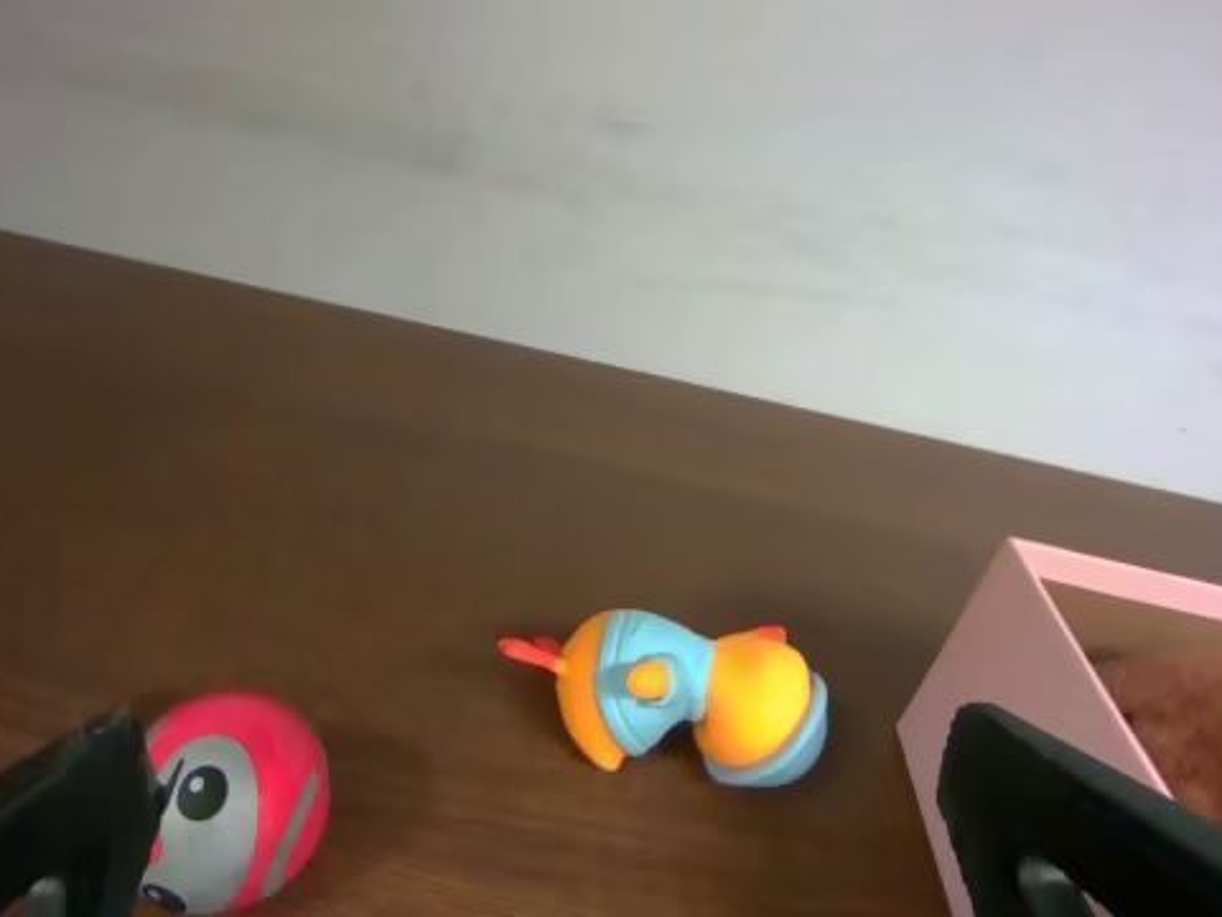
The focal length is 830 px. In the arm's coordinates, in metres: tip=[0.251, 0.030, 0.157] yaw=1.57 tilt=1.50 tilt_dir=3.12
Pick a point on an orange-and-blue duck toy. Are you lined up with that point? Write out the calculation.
Orange-and-blue duck toy: pixel (647, 676)
Where the gripper would land if it went straight down: below the picture
Offset right in the picture ≈ 0.056 m
Offset up in the picture ≈ 0.141 m
Picture right, in the arm's axes = (cos(yaw), sin(yaw)) = (cos(1.57), sin(1.57)) = (0.001, 1.000)
Picture up, in the arm's axes = (-sin(yaw), cos(yaw)) = (-1.000, 0.001)
Move = offset right × picture right + offset up × picture up = 0.056 × (0.001, 1.000) + 0.141 × (-1.000, 0.001) = (-0.141, 0.056) m
New position = tip + move = (0.251, 0.030) + (-0.141, 0.056) = (0.110, 0.086) m
Distance to move = √((-0.141)² + 0.056²) = 0.152 m
Lined up (within 0.02 m)? 0.152 ≥ 0.02, so no
